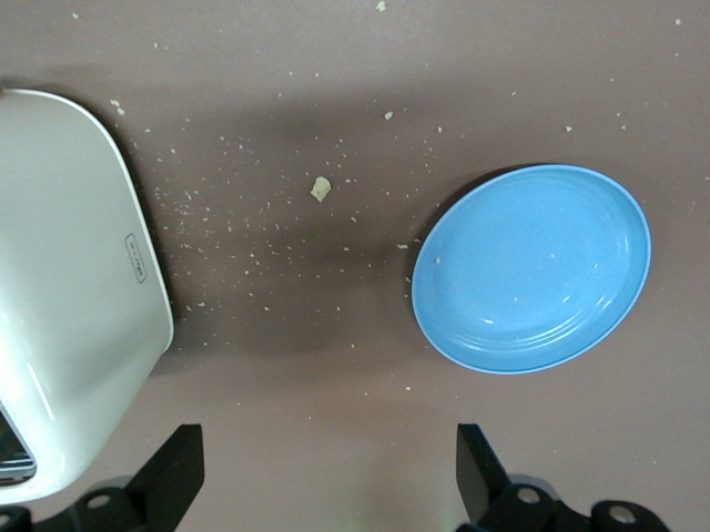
Input: Work out how far the point at <243, 183> is from the camera's viewpoint. Measure in cm.
Output: 33.6 centimetres
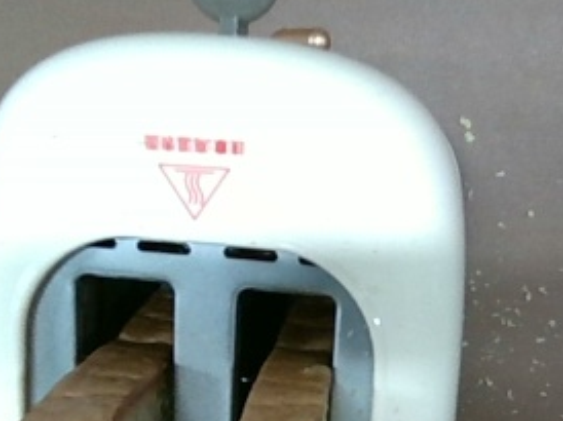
Input: Work out how far the point at <381, 243> is from the camera's viewpoint. Measure in cm.
Output: 19.3 centimetres
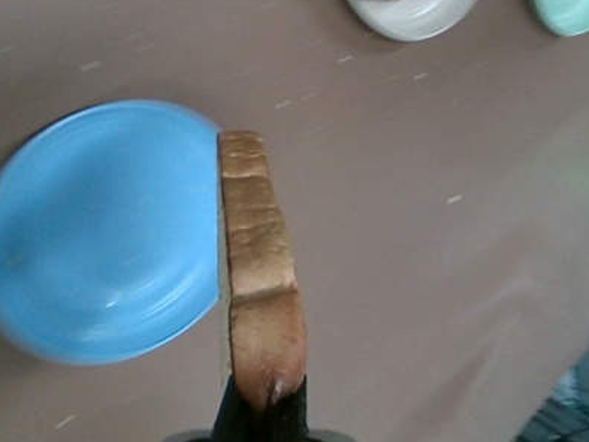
Input: Work out how far the point at <97, 78> is from the camera's viewpoint. Measure in cm.
Output: 39.8 centimetres
